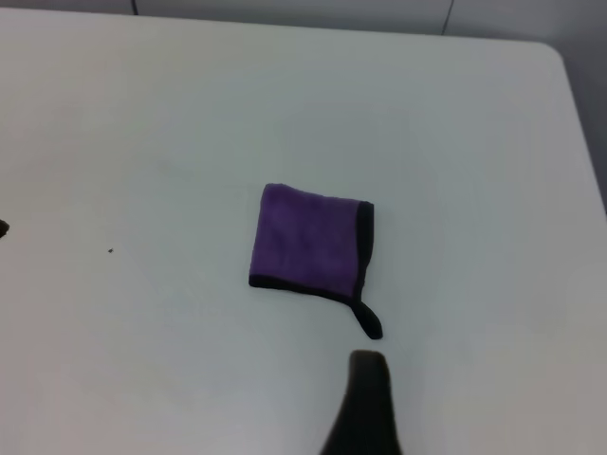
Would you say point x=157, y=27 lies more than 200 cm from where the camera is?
no
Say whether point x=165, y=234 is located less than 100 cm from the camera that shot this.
yes
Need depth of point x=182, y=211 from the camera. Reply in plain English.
The camera depth at point x=182, y=211 is 60.0 cm.
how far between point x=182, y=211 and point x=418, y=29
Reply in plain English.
The actual distance between point x=182, y=211 and point x=418, y=29 is close to 42.7 cm.
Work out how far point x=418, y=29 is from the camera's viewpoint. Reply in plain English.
From the viewpoint of this photo, point x=418, y=29 is 79.1 cm away.
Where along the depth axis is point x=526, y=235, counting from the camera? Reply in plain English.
The depth of point x=526, y=235 is 60.4 cm.
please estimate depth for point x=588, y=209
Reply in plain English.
The z-distance from the camera to point x=588, y=209 is 62.4 cm.
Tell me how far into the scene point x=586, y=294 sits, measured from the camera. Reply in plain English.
The distance from the camera to point x=586, y=294 comes out to 57.2 cm.
